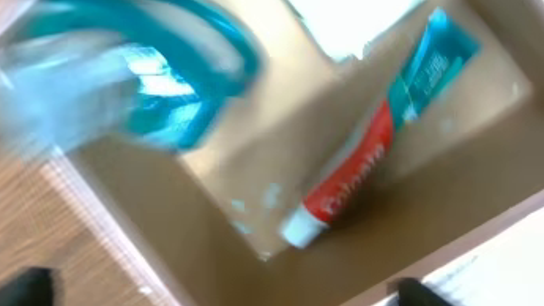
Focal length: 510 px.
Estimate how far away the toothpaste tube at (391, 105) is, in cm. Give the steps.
True span ≈ 15.1 cm
Endpoints: (282, 235), (459, 27)
Span in the image = sqrt((459 - 282)^2 + (235 - 27)^2) = 273 px
Depth = focal length * true span / span in the image = 510 * 15.1 / 273 = 28.2 cm
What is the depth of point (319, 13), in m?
0.280
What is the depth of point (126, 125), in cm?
17.0
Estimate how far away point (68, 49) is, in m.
0.130
